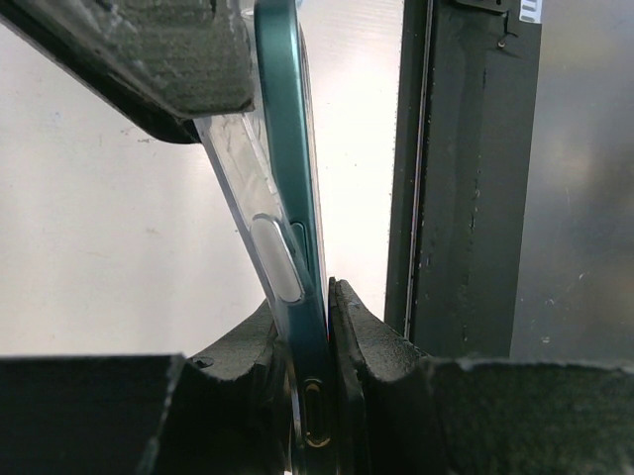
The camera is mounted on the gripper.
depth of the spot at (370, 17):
36.7 centimetres
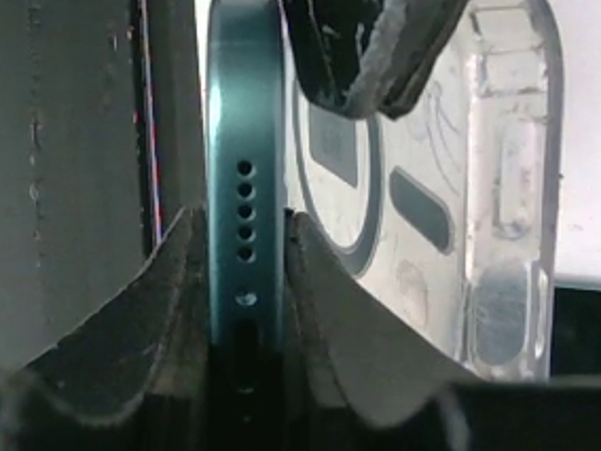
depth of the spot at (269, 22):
8.6 centimetres
